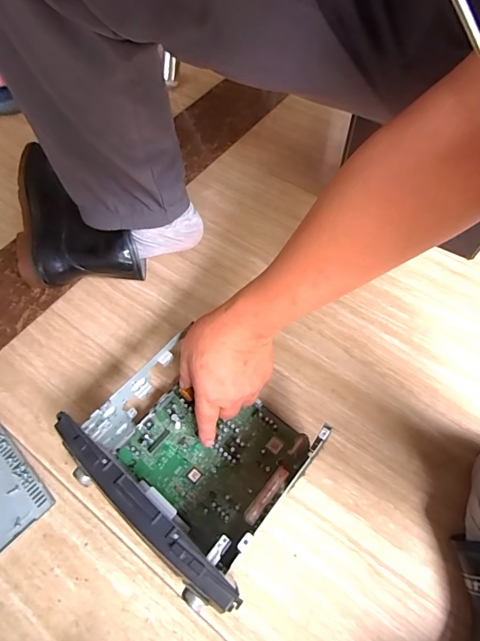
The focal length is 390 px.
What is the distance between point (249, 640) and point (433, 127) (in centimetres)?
45.3

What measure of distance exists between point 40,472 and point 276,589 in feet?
0.943

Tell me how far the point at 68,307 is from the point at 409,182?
0.481 metres

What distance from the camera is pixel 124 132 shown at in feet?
1.257

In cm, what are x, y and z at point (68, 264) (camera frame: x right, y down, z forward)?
(-23.5, -7.7, 52.8)

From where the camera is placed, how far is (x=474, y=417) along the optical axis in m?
0.462

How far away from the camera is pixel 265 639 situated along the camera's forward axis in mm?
364

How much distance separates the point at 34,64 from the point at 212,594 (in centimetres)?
44.4

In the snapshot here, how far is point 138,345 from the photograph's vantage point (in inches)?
20.58

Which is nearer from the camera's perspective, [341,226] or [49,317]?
[341,226]

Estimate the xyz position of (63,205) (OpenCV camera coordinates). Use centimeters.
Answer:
(-25.8, -16.8, 56.2)

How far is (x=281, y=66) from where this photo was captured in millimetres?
325

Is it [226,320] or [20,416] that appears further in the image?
[20,416]

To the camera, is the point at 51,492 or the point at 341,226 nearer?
the point at 341,226

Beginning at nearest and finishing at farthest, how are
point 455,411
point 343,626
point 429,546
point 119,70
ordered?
point 119,70 < point 343,626 < point 429,546 < point 455,411

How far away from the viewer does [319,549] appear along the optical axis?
0.398 m

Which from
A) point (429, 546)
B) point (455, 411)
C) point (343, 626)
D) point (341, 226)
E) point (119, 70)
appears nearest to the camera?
point (341, 226)

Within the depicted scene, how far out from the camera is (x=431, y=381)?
0.489m

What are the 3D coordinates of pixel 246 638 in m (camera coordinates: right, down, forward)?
(0.006, 0.301, 0.365)

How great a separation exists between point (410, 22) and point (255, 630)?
0.534 meters

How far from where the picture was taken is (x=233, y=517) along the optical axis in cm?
39.9

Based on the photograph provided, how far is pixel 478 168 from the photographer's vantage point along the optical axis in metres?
0.226

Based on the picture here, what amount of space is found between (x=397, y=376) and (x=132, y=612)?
389 millimetres
